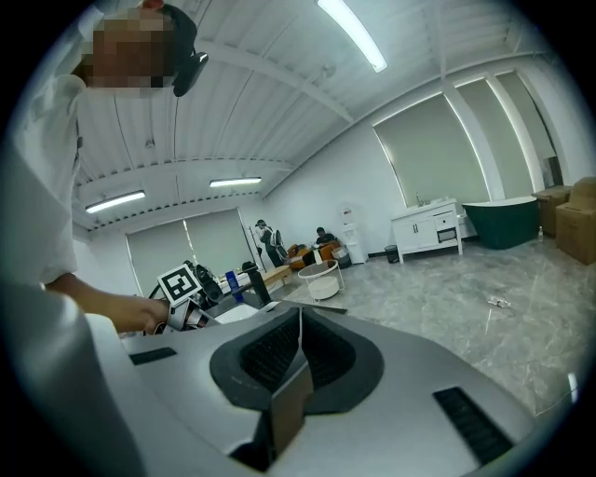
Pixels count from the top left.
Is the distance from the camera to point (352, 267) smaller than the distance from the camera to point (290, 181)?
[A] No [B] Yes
[B]

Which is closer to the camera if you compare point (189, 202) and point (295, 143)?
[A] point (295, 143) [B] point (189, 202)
[A]

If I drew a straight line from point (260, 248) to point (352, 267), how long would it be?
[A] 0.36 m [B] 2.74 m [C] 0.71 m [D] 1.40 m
[B]

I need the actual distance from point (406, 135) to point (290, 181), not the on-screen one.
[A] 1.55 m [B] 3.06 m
[B]

